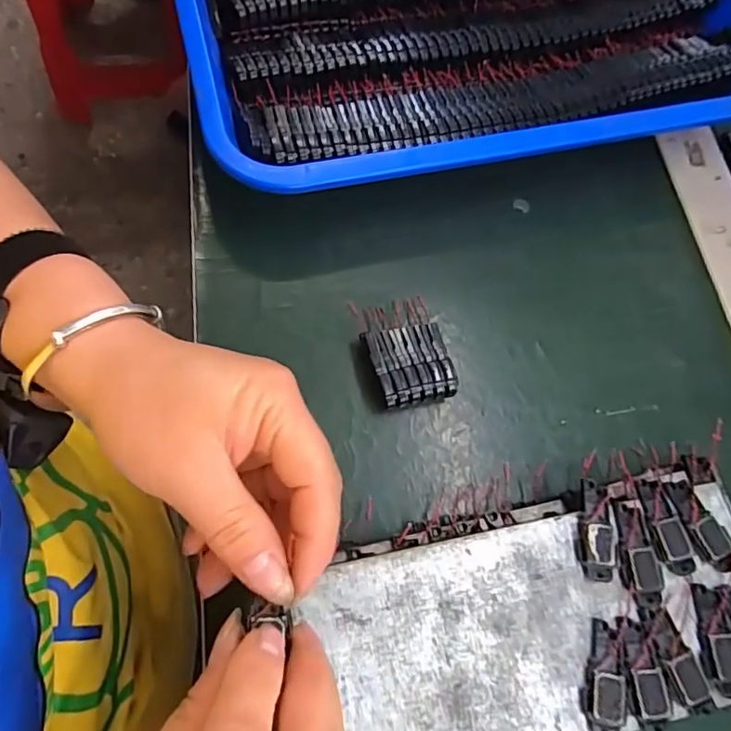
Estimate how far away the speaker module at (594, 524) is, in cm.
23.6
